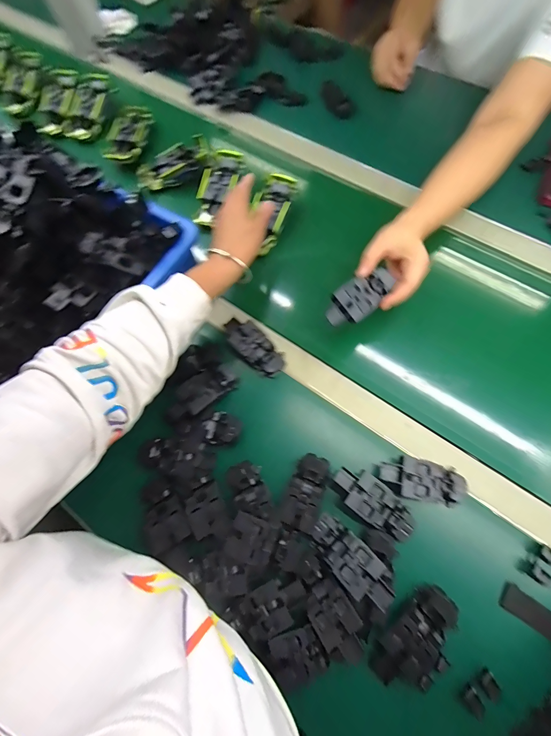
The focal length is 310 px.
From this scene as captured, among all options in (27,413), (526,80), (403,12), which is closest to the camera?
(27,413)

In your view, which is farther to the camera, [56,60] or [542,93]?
[56,60]

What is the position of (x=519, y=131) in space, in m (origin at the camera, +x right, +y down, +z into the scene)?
(0.347, -0.335, 0.439)

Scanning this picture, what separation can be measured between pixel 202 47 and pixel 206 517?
2.911 ft

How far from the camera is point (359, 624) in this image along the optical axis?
1.002ft

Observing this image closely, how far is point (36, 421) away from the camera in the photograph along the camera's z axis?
22.9 cm

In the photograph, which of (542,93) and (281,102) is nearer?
(542,93)

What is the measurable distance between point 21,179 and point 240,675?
1.758 ft

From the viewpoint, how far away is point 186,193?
554mm

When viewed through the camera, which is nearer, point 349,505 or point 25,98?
point 349,505

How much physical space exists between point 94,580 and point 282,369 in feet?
0.939

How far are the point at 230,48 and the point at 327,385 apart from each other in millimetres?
746

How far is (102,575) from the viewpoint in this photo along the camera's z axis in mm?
229

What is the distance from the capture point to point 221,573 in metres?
0.335

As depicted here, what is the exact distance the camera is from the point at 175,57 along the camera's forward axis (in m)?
0.653

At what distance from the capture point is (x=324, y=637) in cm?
30.7

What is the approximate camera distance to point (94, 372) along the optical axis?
0.938 feet

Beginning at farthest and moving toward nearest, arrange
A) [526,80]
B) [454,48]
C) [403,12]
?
[403,12]
[454,48]
[526,80]

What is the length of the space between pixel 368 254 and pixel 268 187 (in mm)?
233

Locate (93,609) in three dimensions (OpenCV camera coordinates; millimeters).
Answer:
(-116, 155, 198)

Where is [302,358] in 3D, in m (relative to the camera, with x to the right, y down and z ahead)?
(0.037, -0.014, 0.429)

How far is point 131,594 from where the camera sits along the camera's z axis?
0.228m

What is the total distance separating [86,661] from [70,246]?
0.420m
